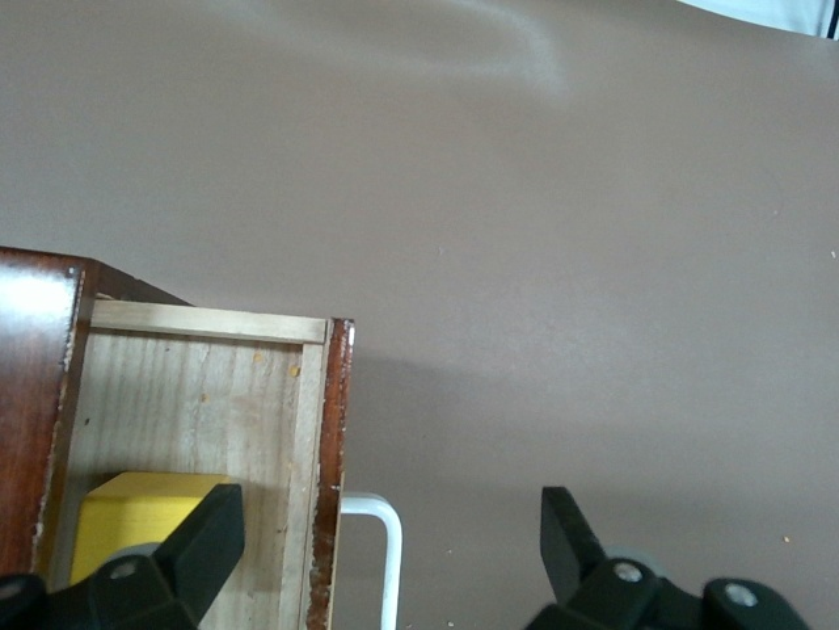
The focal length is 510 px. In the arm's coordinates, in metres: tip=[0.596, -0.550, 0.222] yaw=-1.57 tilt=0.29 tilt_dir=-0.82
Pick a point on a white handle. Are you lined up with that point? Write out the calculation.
White handle: pixel (390, 553)
Going straight down, the gripper lands at: (348, 435)
Gap right in the picture ≈ 0.010 m
Gap up in the picture ≈ -0.038 m
Picture right, in the arm's axes = (cos(yaw), sin(yaw)) = (cos(-1.57), sin(-1.57)) = (0.001, -1.000)
Picture up, in the arm's axes = (-sin(yaw), cos(yaw)) = (1.000, 0.001)
Move = gap right × picture right + gap up × picture up = 0.010 × (0.001, -1.000) + (-0.038) × (1.000, 0.001) = (-0.038, -0.010) m
Goal = tip + move = (0.596, -0.550) + (-0.038, -0.010) = (0.558, -0.560) m
Length of the move = √((-0.038)² + (-0.010)²) = 0.039 m
Lined up (within 0.02 m)? 0.039 ≥ 0.02, so no
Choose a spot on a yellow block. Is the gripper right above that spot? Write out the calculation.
Yellow block: pixel (138, 513)
Going straight down, the gripper lands at: (348, 435)
Gap right in the picture ≈ -0.093 m
Gap up in the picture ≈ -0.008 m
Picture right, in the arm's axes = (cos(yaw), sin(yaw)) = (cos(-1.57), sin(-1.57)) = (0.001, -1.000)
Picture up, in the arm's axes = (-sin(yaw), cos(yaw)) = (1.000, 0.001)
Move = gap right × picture right + gap up × picture up = -0.093 × (0.001, -1.000) + (-0.008) × (1.000, 0.001) = (-0.008, 0.093) m
Goal = tip + move = (0.596, -0.550) + (-0.008, 0.093) = (0.588, -0.457) m
Length of the move = √((-0.008)² + 0.093²) = 0.093 m
Lined up (within 0.02 m)? 0.093 ≥ 0.02, so no
